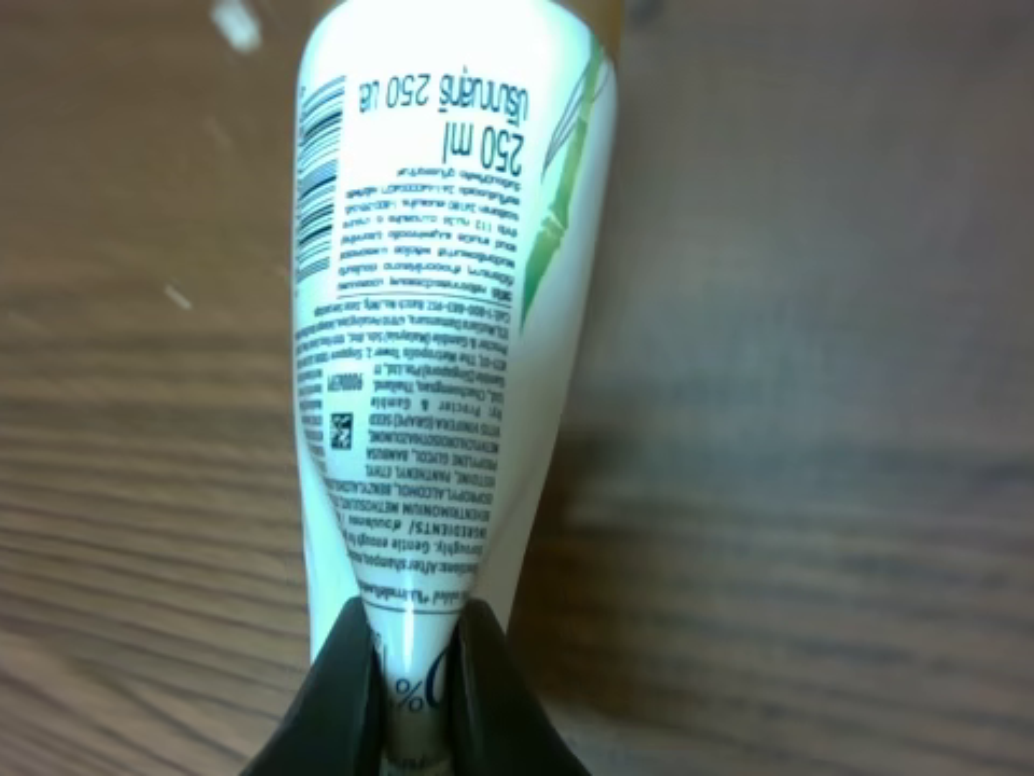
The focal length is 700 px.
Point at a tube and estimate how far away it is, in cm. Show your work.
Position in the image: (457, 89)
Edges: (297, 379), (566, 390)
Size in the image = √((566 - 297)² + (390 - 379)²) = 269 px
True size ≈ 3.6 cm
Depth = focal length · true size / size in the image = 700 · 3.6 / 269 = 9.4 cm
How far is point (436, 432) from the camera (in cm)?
8.5
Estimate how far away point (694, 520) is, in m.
0.169
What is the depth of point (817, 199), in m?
0.171
